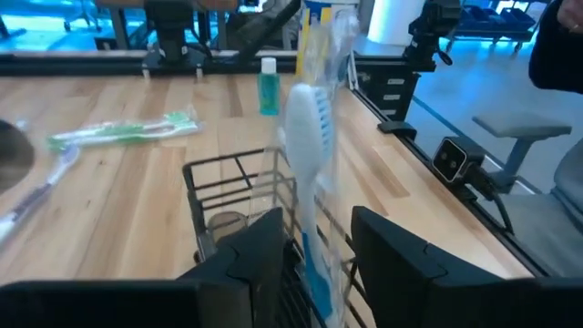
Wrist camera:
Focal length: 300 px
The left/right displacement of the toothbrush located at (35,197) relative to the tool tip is two hundred eighty-one millimetres left.
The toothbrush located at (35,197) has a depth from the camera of three hundred five millimetres.
